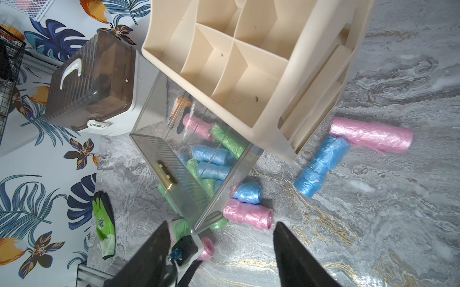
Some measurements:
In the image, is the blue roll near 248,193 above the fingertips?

yep

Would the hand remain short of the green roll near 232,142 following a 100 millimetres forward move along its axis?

yep

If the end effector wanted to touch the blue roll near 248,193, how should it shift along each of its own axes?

right by 51 millimetres; down by 158 millimetres; forward by 195 millimetres

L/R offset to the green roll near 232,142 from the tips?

right by 19 millimetres

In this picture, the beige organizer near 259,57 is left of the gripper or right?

right

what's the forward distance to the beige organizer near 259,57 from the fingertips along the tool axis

80 millimetres

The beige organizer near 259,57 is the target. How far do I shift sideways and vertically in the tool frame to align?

right by 28 millimetres; up by 86 millimetres

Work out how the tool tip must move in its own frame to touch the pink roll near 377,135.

right by 247 millimetres; down by 22 millimetres; forward by 174 millimetres

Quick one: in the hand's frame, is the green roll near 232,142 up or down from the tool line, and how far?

down by 86 millimetres

